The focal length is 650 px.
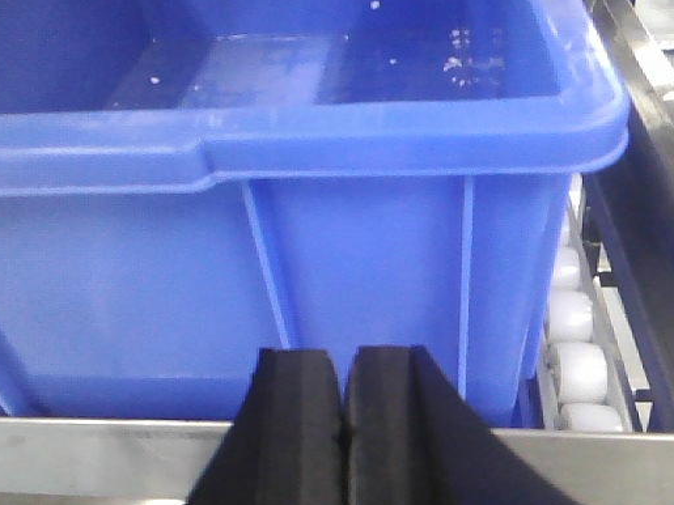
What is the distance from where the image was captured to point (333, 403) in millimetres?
97

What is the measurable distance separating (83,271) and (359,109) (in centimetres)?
12.1

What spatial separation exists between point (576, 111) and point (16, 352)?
23.6 cm

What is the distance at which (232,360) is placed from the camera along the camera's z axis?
26.1 cm

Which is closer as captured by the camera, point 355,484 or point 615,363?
point 355,484

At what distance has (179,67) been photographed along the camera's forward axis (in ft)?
2.00

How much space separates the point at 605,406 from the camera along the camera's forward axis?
0.32m

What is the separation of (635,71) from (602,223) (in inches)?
5.45

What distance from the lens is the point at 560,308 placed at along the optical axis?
35.2 cm

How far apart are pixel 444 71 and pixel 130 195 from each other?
0.41 m

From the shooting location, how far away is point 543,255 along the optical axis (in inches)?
8.48

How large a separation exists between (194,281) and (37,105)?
1.023 feet

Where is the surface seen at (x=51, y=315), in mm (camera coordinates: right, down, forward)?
(-111, 25, 255)

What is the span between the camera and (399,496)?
0.266ft

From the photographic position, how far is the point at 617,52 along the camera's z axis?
1.725 feet

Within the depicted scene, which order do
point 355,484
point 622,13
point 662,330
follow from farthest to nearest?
point 622,13 > point 662,330 > point 355,484

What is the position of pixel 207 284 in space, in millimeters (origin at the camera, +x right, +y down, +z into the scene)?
(-46, 11, 233)

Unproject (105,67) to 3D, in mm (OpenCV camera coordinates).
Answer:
(-204, -163, 565)

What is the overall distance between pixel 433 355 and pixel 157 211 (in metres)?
0.12

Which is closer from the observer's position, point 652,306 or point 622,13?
point 652,306

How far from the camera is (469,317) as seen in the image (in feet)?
0.76

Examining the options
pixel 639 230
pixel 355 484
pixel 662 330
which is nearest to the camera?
pixel 355 484
